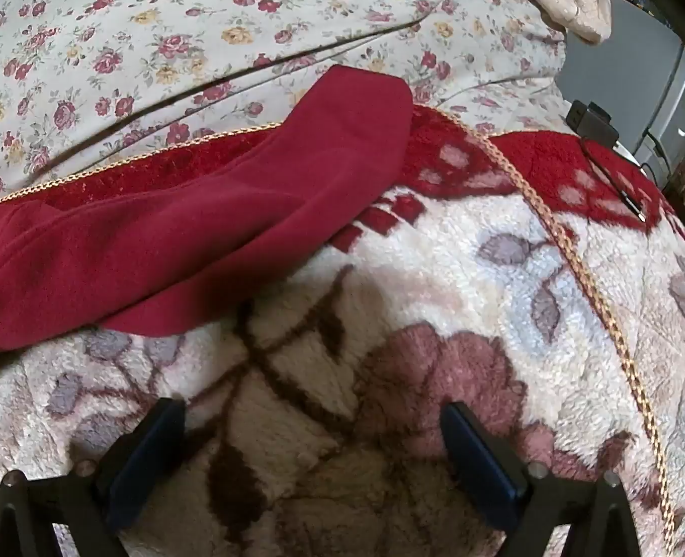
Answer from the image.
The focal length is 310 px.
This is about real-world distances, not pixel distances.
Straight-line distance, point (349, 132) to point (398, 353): 17.0 centimetres.
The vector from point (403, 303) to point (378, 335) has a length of 2.4 centimetres.
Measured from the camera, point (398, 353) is 11.8 centimetres away.
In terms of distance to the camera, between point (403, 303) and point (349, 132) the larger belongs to point (349, 132).
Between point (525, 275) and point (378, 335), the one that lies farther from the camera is point (525, 275).
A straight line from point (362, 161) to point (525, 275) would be 12.5 centimetres long.
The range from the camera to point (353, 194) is 17.6 centimetres.
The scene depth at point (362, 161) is 19.9 centimetres.
